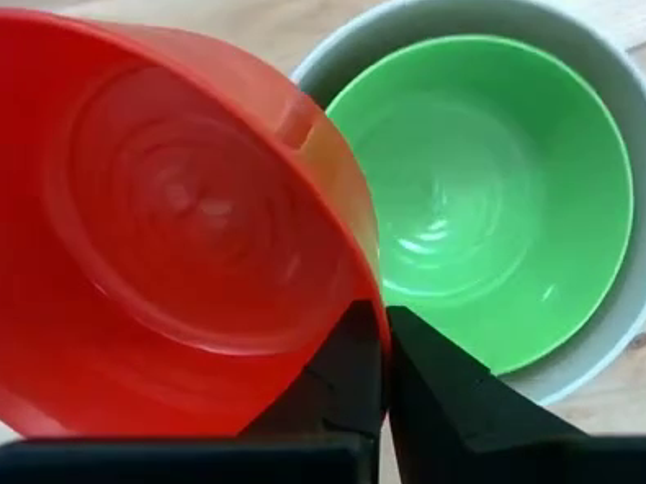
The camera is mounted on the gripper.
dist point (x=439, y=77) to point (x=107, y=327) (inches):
6
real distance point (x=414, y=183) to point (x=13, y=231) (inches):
6
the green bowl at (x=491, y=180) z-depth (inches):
9
